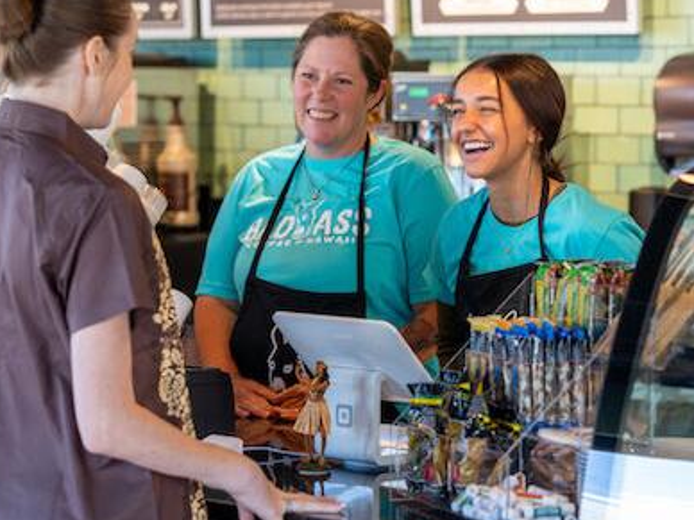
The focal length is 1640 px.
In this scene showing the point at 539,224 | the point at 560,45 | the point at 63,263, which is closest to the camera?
the point at 63,263

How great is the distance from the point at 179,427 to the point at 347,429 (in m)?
0.57

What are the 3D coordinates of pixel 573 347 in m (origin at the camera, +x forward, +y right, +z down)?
(2.67, 0.37, 0.14)

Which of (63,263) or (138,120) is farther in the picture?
(138,120)

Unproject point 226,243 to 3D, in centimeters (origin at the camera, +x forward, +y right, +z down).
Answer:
(393, -29, -4)

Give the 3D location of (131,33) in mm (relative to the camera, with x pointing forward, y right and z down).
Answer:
(2267, -298, -314)

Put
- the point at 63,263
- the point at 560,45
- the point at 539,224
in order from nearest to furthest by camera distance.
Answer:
the point at 63,263 → the point at 539,224 → the point at 560,45

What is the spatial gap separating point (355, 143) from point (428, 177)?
19cm

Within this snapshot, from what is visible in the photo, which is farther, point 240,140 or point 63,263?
point 240,140

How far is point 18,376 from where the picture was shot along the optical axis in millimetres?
2223

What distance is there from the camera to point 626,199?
6745 mm

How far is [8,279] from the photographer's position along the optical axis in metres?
2.19

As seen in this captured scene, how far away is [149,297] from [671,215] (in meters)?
0.75

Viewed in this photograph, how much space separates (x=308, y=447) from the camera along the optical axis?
2915mm

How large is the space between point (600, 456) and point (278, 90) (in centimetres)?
539

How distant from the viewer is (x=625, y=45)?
22.0 ft

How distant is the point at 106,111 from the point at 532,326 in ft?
2.66

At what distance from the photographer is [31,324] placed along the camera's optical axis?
220 cm

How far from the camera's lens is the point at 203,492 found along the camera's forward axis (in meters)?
2.57

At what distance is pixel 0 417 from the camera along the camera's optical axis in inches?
88.6

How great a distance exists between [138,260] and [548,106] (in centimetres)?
157

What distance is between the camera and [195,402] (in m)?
2.94
